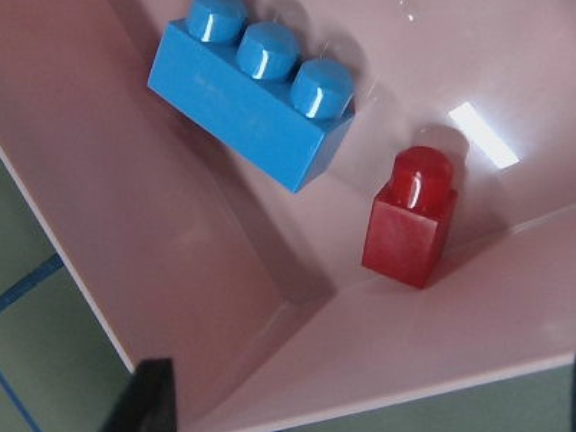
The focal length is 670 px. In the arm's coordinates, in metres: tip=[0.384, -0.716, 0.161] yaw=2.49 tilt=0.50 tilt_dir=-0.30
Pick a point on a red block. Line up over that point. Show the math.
Red block: at (414, 207)
Going straight down, the gripper lands at: (511, 168)
Error right in the picture ≈ -0.035 m
Error up in the picture ≈ -0.014 m
Picture right, in the arm's axes = (cos(yaw), sin(yaw)) = (cos(2.49), sin(2.49)) = (-0.795, 0.606)
Picture up, in the arm's axes = (-sin(yaw), cos(yaw)) = (-0.606, -0.795)
Move = error right * picture right + error up * picture up = -0.035 * (-0.795, 0.606) + (-0.014) * (-0.606, -0.795) = (0.036, -0.010) m
New position = tip + move = (0.384, -0.716) + (0.036, -0.010) = (0.420, -0.726) m
Length of the move = sqrt(0.036^2 + (-0.010)^2) = 0.037 m
Lined up before the move (within 0.02 m)? 0.037 >= 0.02, so no
